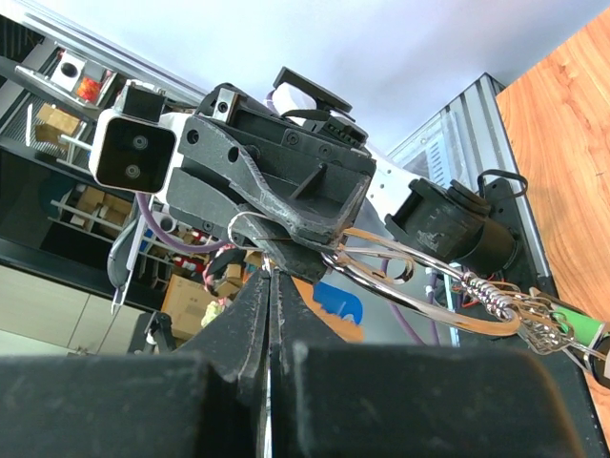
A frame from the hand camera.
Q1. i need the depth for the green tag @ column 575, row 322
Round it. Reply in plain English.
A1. Around 6 inches.

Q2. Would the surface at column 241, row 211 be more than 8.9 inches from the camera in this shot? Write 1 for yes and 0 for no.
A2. 0

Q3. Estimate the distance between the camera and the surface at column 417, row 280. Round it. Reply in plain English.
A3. Roughly 24 inches.

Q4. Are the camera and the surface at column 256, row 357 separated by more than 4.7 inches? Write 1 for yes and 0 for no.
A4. 0

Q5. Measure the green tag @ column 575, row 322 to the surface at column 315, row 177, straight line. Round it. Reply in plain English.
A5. 5 inches

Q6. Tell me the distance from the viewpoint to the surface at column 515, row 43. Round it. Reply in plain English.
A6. Depth: 24 inches.

